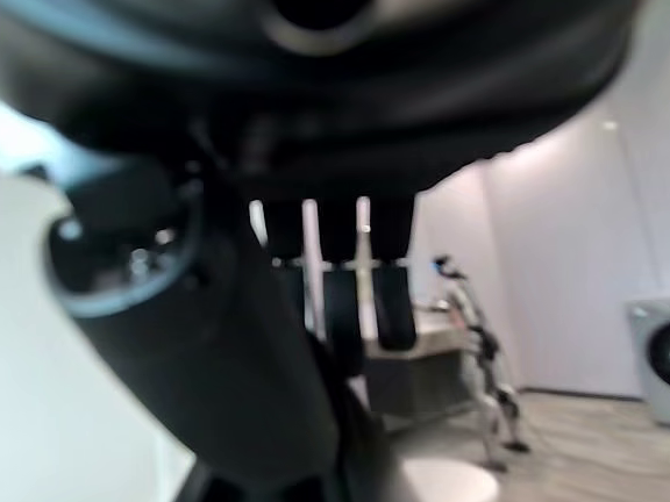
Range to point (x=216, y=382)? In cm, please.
7.5
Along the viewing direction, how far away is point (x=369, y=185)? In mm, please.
78
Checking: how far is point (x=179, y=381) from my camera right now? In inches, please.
2.9
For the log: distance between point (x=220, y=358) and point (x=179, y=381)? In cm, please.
0.9
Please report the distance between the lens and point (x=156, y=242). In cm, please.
6.7
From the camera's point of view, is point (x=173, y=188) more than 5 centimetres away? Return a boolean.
true
